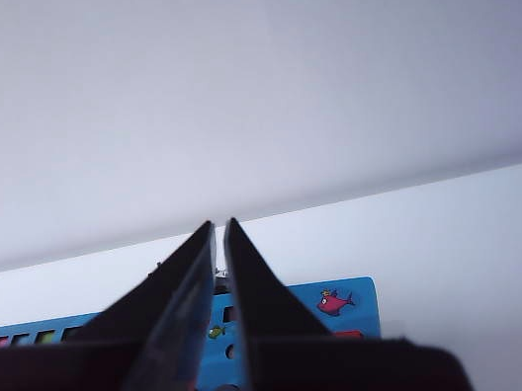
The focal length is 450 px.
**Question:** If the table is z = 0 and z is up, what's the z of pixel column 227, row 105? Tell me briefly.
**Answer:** It's 0.182 m up.

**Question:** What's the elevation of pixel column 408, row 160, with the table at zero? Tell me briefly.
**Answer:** It's 0.030 m up.

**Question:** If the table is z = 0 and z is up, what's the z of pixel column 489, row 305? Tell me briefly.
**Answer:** Its height is 0.000 m.

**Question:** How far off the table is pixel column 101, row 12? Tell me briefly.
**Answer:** It's 0.351 m up.

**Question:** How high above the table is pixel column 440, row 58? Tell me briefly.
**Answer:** It's 0.164 m up.

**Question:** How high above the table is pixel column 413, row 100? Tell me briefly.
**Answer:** It's 0.118 m up.

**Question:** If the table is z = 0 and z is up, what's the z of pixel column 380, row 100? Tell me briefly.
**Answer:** Its height is 0.129 m.

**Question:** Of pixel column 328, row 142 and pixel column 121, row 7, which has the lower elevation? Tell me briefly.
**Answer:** It's pixel column 328, row 142.

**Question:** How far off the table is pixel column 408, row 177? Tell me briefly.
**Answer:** Its height is 0.000 m.

